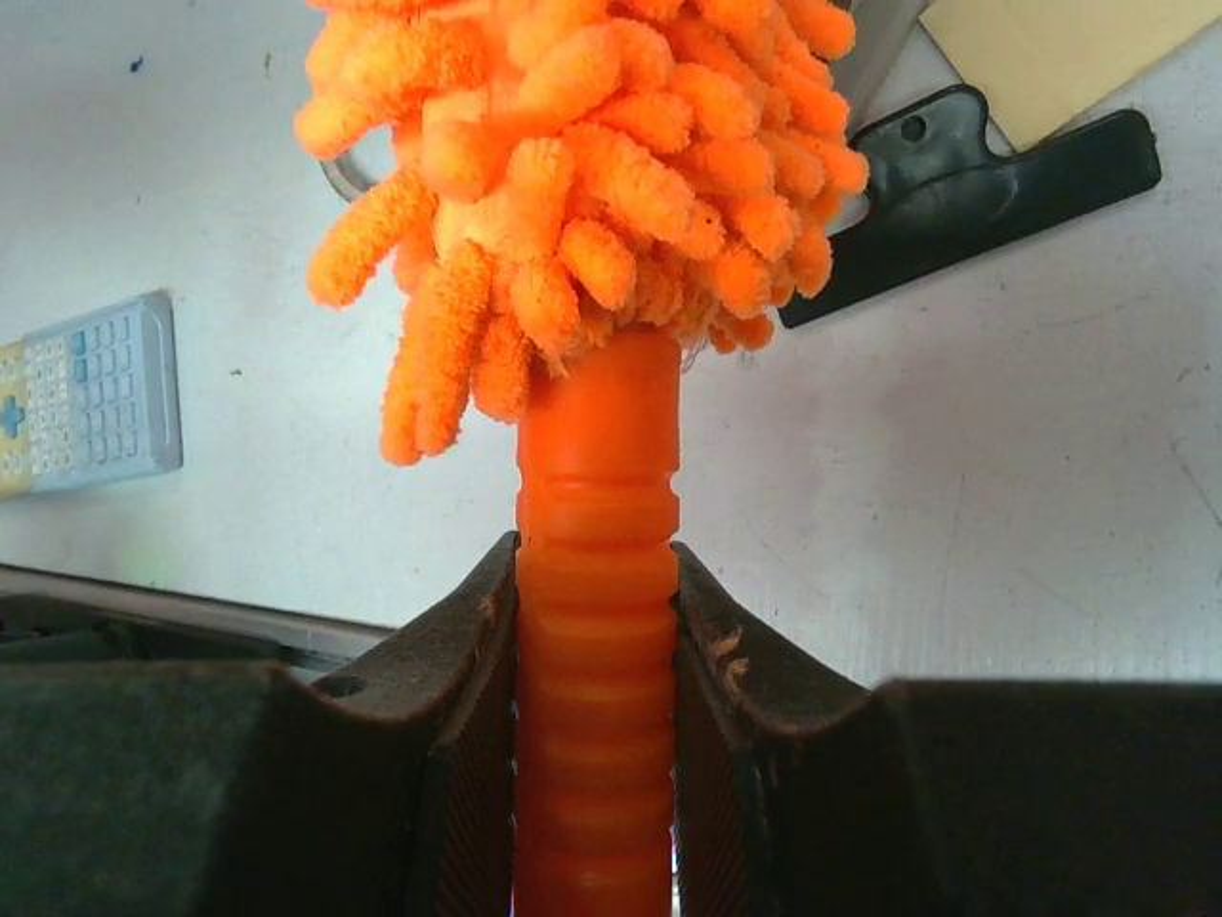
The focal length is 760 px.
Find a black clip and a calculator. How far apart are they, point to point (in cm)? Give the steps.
Black clip: pixel (951, 201), depth ≈ 20.5 cm
Calculator: pixel (86, 383), depth ≈ 34.9 cm
Gap across the image ≈ 33.8 cm
Depth gap = 34.9 - 20.5 = 14.4 cm
Total distance = √(gap across the image² + depth gap²) = √(33.8² + 14.4²) = 36.7 cm
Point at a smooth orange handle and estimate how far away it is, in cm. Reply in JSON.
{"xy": [600, 428], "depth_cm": 10.6}
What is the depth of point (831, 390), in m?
0.23
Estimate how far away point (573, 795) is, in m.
0.10
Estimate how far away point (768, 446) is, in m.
0.23
